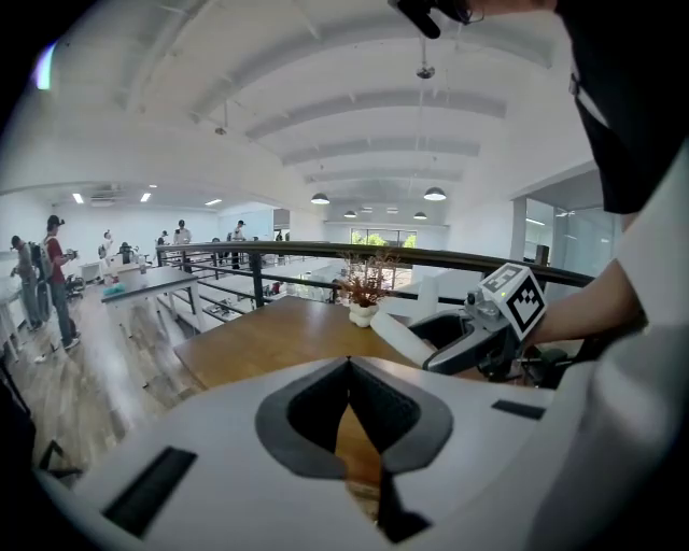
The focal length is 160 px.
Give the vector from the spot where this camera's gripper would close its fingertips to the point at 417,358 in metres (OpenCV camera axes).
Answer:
(0.092, 0.059, 0.086)

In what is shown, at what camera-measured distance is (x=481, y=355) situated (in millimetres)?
148

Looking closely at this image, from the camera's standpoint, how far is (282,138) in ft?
10.695

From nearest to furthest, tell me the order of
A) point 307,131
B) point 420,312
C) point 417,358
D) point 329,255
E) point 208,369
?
point 417,358
point 208,369
point 420,312
point 329,255
point 307,131

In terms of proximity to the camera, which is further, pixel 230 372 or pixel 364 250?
pixel 364 250

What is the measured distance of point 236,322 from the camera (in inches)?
21.68

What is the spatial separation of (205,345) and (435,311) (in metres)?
0.773

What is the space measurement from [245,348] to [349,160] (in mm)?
5264

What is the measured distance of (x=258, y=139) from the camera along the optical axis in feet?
10.335

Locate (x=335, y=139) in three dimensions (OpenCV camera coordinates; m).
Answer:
(-0.221, -3.535, 3.456)

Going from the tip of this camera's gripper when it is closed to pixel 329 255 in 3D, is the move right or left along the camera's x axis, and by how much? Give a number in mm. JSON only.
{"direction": "left", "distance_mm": 84}

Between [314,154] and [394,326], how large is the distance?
529.3cm

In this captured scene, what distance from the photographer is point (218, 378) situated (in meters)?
0.289

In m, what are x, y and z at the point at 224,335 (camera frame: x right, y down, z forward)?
(-0.403, 0.200, 0.459)

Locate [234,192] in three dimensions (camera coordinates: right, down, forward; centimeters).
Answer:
(-275.9, -212.1, 336.5)

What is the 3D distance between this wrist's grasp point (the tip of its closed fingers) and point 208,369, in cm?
43.9

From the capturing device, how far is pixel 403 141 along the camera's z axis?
324.3cm

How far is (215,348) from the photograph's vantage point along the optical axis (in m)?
0.389

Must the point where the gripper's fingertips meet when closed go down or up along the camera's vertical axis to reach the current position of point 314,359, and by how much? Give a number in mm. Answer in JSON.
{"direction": "down", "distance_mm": 171}

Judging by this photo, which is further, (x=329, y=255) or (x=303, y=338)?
(x=329, y=255)

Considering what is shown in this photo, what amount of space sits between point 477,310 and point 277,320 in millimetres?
627

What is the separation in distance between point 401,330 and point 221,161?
15.286 ft

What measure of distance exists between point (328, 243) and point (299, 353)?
596mm

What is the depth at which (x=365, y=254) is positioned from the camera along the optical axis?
79.1 centimetres

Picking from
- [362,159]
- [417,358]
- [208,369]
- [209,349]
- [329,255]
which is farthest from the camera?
[362,159]

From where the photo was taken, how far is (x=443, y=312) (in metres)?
0.256

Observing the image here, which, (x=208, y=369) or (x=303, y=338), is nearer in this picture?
(x=208, y=369)
